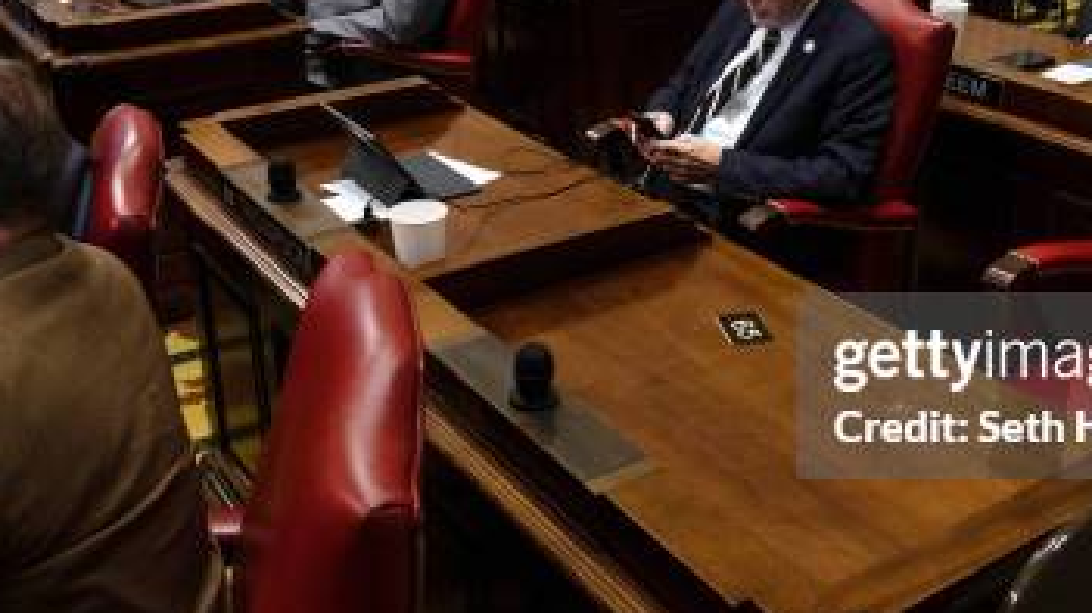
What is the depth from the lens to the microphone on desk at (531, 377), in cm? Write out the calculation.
Opposite edges: (534, 340), (534, 412)
Real size across the view: about 8.8 cm
Apparent size = 412 - 340 = 72 px
Focal length: about 1300 px
Depth = focal length * real size / apparent size = 1300 * 8.8 / 72 = 158.9 cm
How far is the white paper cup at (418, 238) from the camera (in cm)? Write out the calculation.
Opposite edges: (418, 199), (418, 267)
Real size across the view: about 10.5 cm
Apparent size = 267 - 199 = 68 px
Depth = focal length * real size / apparent size = 1300 * 10.5 / 68 = 200.7 cm
